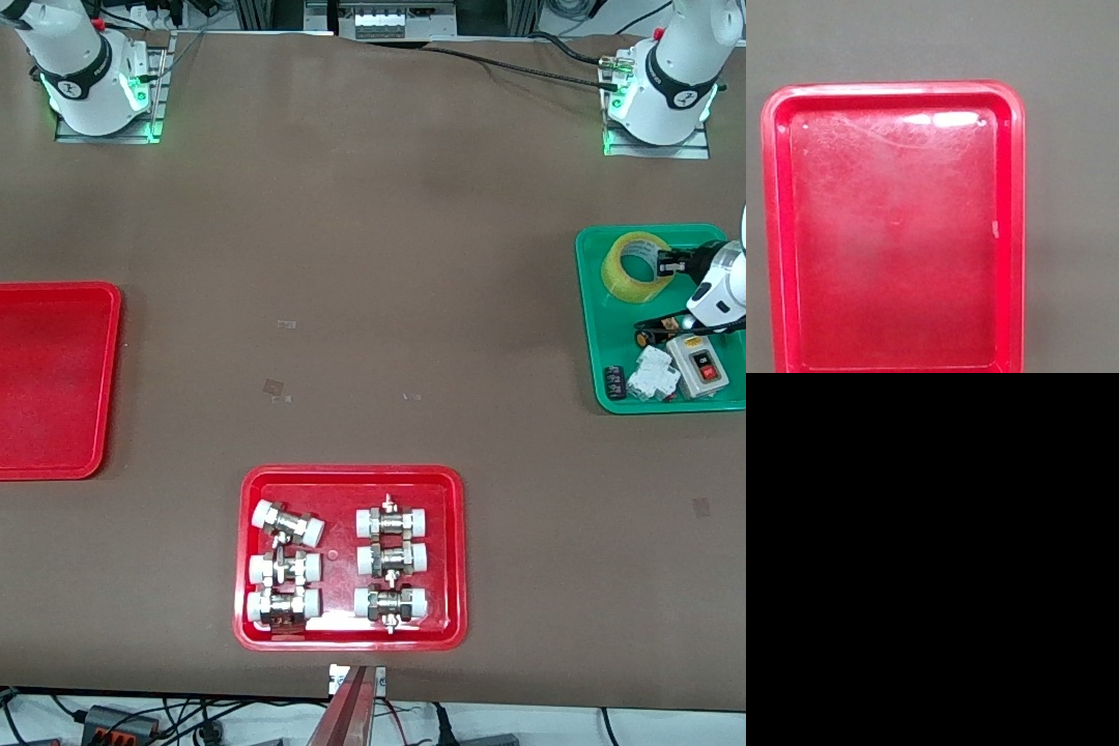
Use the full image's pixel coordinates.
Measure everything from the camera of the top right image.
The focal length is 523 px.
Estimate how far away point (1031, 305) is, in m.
0.576
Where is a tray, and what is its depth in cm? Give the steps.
Location: (896, 240)
Opposite edges: (768, 243), (1024, 239)
Size in the image = √((1024 - 768)² + (243 - 239)²) = 256 px
Physical size ≈ 26.6 cm
Distance from the camera = focal length × physical size / size in the image = 523 × 26.6 / 256 = 54.3 cm
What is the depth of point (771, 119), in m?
0.522
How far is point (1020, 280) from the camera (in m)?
0.553
